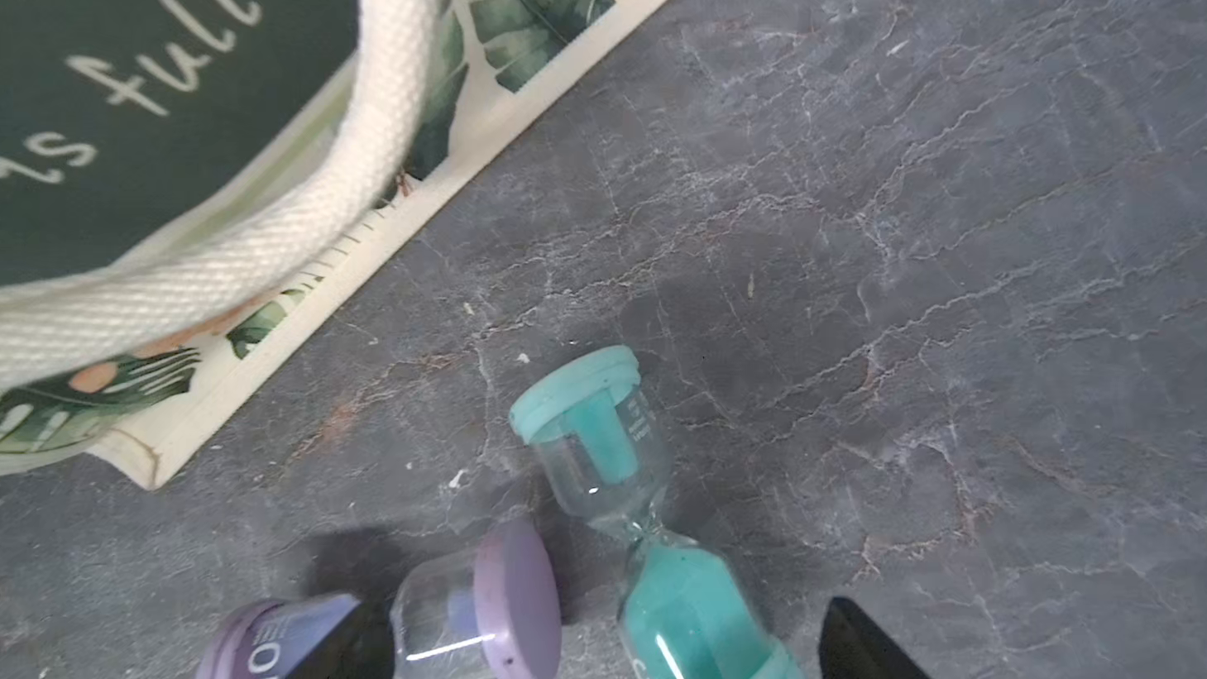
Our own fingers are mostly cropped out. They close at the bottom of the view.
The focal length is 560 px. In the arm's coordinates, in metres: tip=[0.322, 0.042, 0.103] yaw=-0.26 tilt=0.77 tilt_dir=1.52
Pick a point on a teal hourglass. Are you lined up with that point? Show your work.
Teal hourglass: at (675, 619)
Where the gripper would land if lowered vertically: (654, 597)
Offset right in the picture ≈ 0.005 m
Offset up in the picture ≈ -0.005 m
Picture right, in the arm's axes = (cos(yaw), sin(yaw)) = (cos(-0.26), sin(-0.26)) = (0.966, -0.257)
Picture up, in the arm's axes = (-sin(yaw), cos(yaw)) = (0.257, 0.966)
Move = offset right × picture right + offset up × picture up = 0.005 × (0.966, -0.257) + (-0.005) × (0.257, 0.966) = (0.004, -0.006) m
New position = tip + move = (0.322, 0.042) + (0.004, -0.006) = (0.326, 0.036) m
Distance to move = √(0.004² + (-0.006)²) = 0.007 m
Lined up (within 0.02 m)? 0.007 < 0.02, so yes
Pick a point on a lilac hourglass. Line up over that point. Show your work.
Lilac hourglass: at (515, 613)
Where the gripper would land if lowered vertically: (654, 597)
Offset right in the picture ≈ -0.037 m
Offset up in the picture ≈ -0.005 m
Picture right, in the arm's axes = (cos(yaw), sin(yaw)) = (cos(-0.26), sin(-0.26)) = (0.966, -0.257)
Picture up, in the arm's axes = (-sin(yaw), cos(yaw)) = (0.257, 0.966)
Move = offset right × picture right + offset up × picture up = -0.037 × (0.966, -0.257) + (-0.005) × (0.257, 0.966) = (-0.037, 0.005) m
New position = tip + move = (0.322, 0.042) + (-0.037, 0.005) = (0.285, 0.047) m
Distance to move = √((-0.037)² + 0.005²) = 0.037 m
Lined up before the move (within 0.02 m)? 0.037 ≥ 0.02, so no
